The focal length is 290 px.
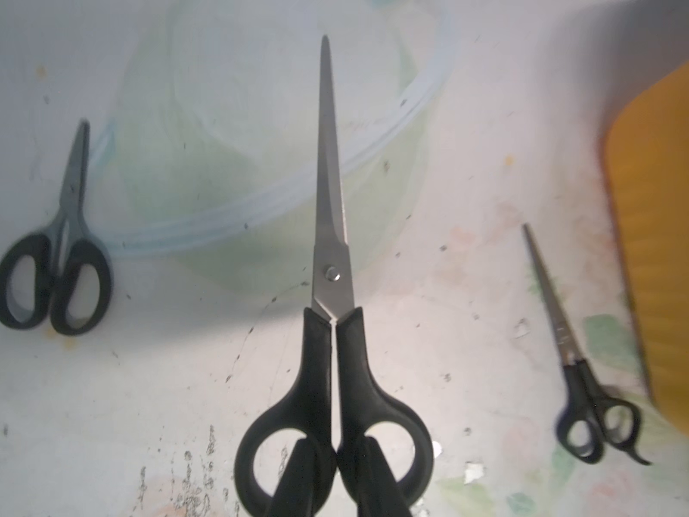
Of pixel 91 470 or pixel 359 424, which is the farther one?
pixel 91 470

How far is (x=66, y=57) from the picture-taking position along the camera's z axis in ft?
0.565

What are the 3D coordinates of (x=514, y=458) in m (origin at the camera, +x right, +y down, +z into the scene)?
(0.113, 0.124, 0.189)

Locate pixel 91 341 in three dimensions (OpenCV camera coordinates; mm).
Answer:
(-148, 45, 162)

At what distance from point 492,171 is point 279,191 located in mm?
142

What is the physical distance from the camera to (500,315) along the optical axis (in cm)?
19.4

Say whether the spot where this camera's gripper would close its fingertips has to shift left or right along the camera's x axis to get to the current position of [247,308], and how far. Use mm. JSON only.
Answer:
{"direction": "left", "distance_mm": 57}

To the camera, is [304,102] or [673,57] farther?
[673,57]

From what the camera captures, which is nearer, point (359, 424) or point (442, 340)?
point (359, 424)

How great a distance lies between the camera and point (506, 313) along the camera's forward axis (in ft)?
0.640

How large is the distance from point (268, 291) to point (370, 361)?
0.076 metres

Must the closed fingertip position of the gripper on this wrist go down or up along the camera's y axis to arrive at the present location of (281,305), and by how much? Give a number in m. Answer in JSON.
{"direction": "up", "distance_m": 0.028}

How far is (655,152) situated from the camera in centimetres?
17.5

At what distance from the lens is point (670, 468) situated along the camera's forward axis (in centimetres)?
20.3

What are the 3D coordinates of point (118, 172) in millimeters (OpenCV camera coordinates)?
(-135, -48, 171)

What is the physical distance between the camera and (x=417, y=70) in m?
0.199

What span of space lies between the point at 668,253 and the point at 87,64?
35.6 centimetres

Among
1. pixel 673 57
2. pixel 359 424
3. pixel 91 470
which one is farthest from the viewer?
pixel 673 57

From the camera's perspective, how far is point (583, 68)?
214 mm

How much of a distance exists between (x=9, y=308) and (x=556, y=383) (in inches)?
13.45

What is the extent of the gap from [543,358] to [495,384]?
3.8 cm

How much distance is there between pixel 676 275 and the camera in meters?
0.171

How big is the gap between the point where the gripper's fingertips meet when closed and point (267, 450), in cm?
10.4

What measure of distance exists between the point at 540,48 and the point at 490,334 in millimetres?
186

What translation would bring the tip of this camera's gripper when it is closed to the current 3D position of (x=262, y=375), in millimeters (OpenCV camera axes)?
(-47, 12, 80)

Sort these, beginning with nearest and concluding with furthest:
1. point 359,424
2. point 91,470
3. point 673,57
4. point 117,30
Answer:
1. point 359,424
2. point 91,470
3. point 117,30
4. point 673,57

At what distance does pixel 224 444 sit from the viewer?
0.167 metres
